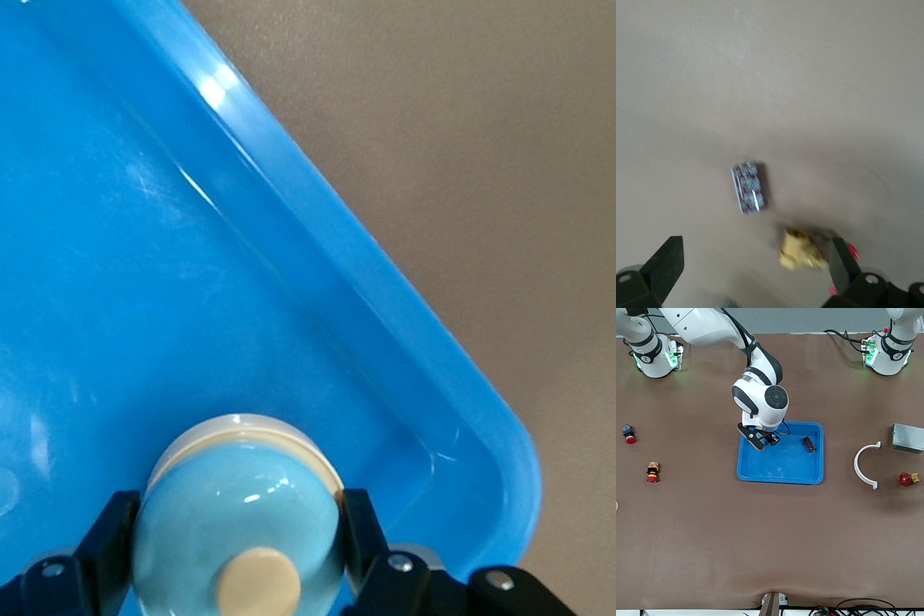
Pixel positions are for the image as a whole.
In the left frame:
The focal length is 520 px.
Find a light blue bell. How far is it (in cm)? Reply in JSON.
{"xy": [231, 502], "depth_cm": 13.2}
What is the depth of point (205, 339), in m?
0.173
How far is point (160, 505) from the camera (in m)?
0.137
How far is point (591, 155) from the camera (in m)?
0.200
